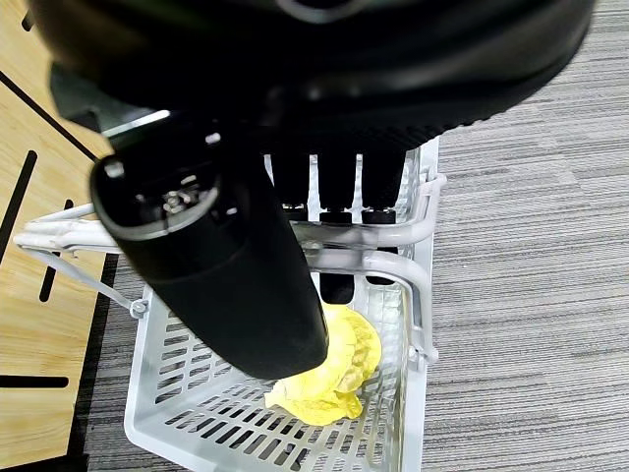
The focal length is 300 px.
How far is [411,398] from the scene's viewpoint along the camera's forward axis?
0.21 metres

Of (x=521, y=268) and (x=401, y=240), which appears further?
(x=521, y=268)

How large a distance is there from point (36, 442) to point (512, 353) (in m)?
0.82

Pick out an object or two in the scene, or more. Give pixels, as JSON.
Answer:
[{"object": "yellow vegetable", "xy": [334, 380]}]

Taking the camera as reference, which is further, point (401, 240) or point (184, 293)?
point (401, 240)

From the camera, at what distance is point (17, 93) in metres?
0.49

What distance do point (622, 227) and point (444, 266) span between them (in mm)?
414

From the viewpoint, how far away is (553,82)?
0.87 metres

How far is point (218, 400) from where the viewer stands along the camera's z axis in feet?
1.10

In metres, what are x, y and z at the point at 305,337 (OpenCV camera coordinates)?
(-0.002, 0.027, 0.087)

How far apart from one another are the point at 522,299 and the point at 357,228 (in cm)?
66.2

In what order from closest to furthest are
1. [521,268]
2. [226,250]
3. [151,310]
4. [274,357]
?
[226,250] < [274,357] < [151,310] < [521,268]

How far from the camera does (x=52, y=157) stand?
55.1 centimetres

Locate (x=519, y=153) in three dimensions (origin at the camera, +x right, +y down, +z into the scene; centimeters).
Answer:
(53.2, -23.7, 76.6)

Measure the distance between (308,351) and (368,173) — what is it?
0.06 metres

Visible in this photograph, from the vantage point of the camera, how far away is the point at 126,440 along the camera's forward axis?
1.812 ft

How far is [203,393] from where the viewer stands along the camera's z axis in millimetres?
338

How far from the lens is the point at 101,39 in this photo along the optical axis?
0.04 m
